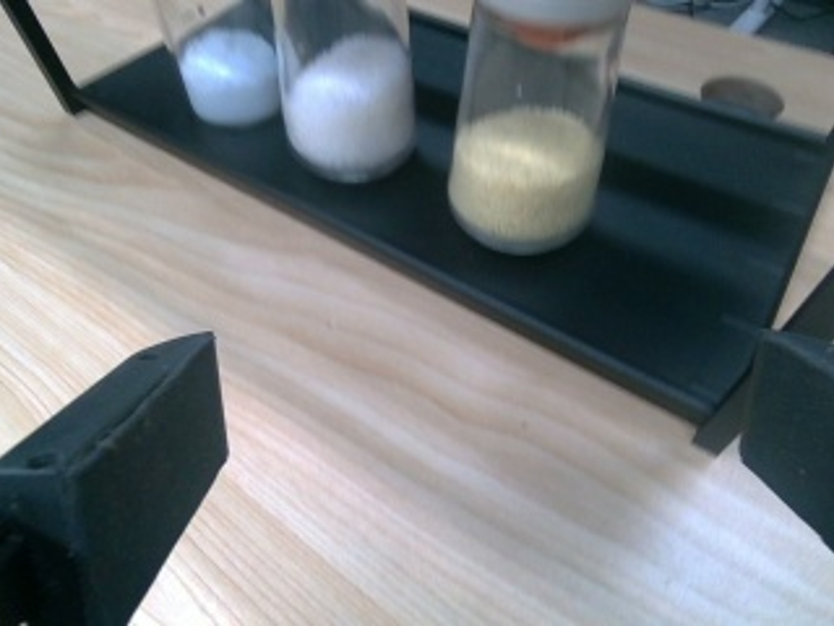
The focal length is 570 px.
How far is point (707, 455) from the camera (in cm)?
20.4
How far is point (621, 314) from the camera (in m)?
0.234
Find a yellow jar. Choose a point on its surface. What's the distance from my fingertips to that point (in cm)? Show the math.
Where the fingertips would meet: at (471, 346), depth ≈ 11.2 cm
Yellow jar: at (527, 168), depth ≈ 21.6 cm
Ahead = object depth - fingertip depth = 21.6 - 11.2 = 10.4 cm
Right of the fingertips ≈ 3.0 cm
Down from the fingertips ≈ -6.2 cm
Total distance = sqrt(ahead^2 + right^2 + down^2) = sqrt(10.4^2 + 3.0^2 + (-6.2)^2) = 12.5 cm
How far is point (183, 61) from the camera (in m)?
0.290
